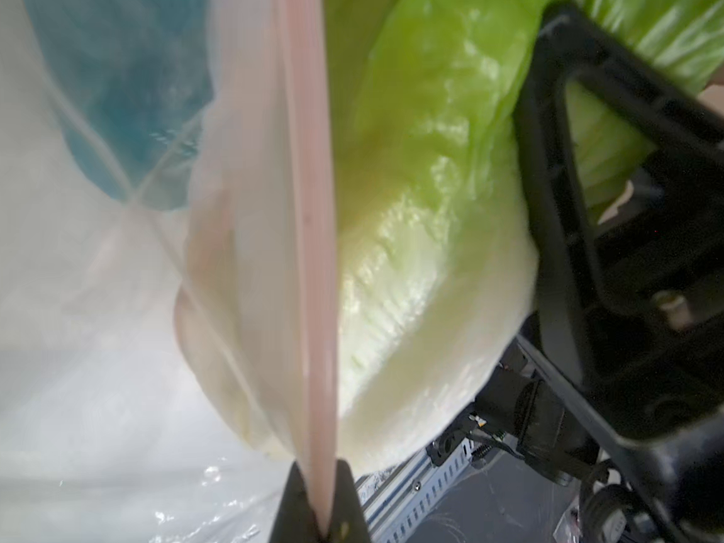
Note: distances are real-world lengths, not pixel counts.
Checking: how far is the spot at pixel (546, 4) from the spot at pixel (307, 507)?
roughly 4.4 inches
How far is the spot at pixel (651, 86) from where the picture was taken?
Maybe 4.2 inches.
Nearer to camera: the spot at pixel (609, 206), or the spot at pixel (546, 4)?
It looks like the spot at pixel (546, 4) is nearer.
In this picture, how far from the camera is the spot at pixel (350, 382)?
Close to 4.3 inches.
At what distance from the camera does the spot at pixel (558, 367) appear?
Roughly 4.8 inches.
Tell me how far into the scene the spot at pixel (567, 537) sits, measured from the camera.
It's roughly 30.2 inches from the lens.
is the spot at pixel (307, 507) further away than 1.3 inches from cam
yes
